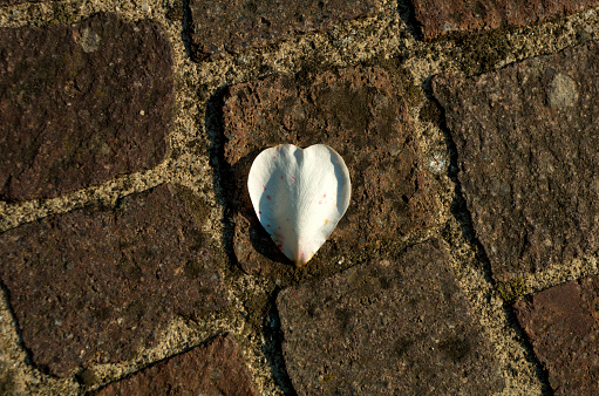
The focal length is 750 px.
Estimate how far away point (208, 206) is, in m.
0.321
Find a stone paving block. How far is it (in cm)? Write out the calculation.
Position in the image: (335, 125)
Opposite edges: (223, 116), (427, 184)
Apparent size = sqrt((427 - 223)**2 + (184 - 116)**2) = 215 px
Actual size ~ 9.4 cm
Depth = focal length * actual size / apparent size = 750 * 9.4 / 215 = 32.8 cm
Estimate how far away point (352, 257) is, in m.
0.323
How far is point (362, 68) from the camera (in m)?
0.331
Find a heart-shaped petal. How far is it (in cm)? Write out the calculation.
Position in the image: (299, 196)
Opposite edges: (298, 148), (300, 266)
Apparent size = sqrt((300 - 298)**2 + (266 - 148)**2) = 118 px
Actual size ~ 5.1 cm
Depth = focal length * actual size / apparent size = 750 * 5.1 / 118 = 32.4 cm
